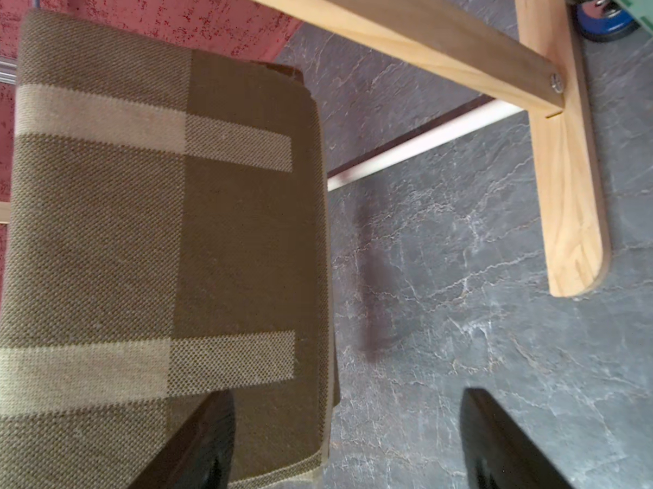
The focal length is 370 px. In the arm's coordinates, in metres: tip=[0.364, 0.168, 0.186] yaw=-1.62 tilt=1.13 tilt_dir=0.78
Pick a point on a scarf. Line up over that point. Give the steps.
Scarf: at (165, 233)
Going straight down, the gripper lands at: (631, 352)
Offset right in the image ≈ -0.154 m
Offset up in the image ≈ 0.056 m
Image right, in the arm's axes = (cos(yaw), sin(yaw)) = (cos(-1.62), sin(-1.62)) = (-0.049, -0.999)
Image up, in the arm's axes = (-sin(yaw), cos(yaw)) = (0.999, -0.049)
Move = offset right × image right + offset up × image up = -0.154 × (-0.049, -0.999) + 0.056 × (0.999, -0.049) = (0.063, 0.151) m
Goal = tip + move = (0.364, 0.168) + (0.063, 0.151) = (0.427, 0.319) m
Length of the move = √(0.063² + 0.151²) = 0.164 m
Lined up to begin with (within 0.02 m)? 0.164 ≥ 0.02, so no
